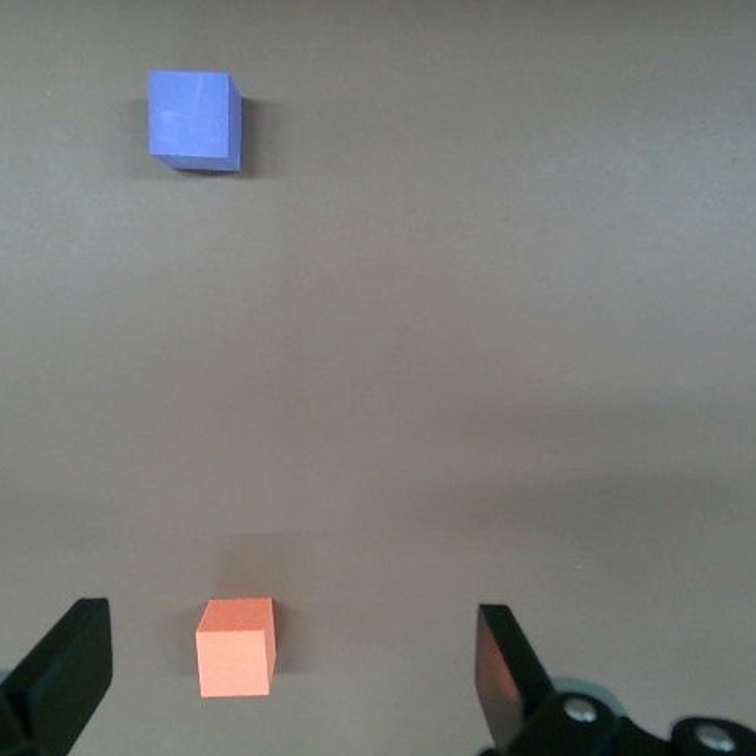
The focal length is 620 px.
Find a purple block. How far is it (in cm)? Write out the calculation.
Location: (195, 121)
Opposite edges: (195, 71), (195, 169)
Size in the image = 169 - 71 = 98 px
Real size ≈ 6.9 cm
Depth = focal length * real size / size in the image = 620 * 6.9 / 98 = 43.7 cm
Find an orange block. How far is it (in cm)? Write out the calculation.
Location: (237, 645)
Opposite edges: (234, 598), (237, 698)
Size in the image = sqrt((237 - 234)^2 + (698 - 598)^2) = 100 px
Real size ≈ 8.5 cm
Depth = focal length * real size / size in the image = 620 * 8.5 / 100 = 52.7 cm
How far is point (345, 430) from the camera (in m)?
0.563
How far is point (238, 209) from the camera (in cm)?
52.7
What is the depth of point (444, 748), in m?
0.625
